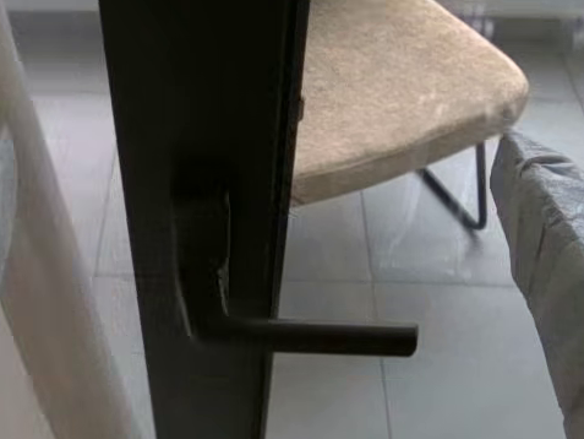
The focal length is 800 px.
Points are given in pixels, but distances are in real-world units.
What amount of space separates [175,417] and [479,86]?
1038mm

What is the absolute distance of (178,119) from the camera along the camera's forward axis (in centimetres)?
35.2

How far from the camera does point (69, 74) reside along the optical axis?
188.0 cm

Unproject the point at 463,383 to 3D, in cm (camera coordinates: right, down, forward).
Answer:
(30.8, 30.0, 151.7)

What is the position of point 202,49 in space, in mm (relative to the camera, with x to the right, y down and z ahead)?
(-36, -69, 326)

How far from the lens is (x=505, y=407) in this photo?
4.911ft

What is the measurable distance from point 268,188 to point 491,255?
1.363m

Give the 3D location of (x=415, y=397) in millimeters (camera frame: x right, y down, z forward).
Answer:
(219, 323, 1491)

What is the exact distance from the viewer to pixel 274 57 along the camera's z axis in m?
0.332

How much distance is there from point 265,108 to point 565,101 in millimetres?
1745

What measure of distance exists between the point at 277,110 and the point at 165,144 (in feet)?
0.173

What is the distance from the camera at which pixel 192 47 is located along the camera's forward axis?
0.325 meters

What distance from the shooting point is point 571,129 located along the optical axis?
1.905 metres

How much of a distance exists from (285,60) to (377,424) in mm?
1209

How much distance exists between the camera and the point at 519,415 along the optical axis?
148.9cm

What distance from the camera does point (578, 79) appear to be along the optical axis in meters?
2.003

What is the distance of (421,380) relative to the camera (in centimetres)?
151.3
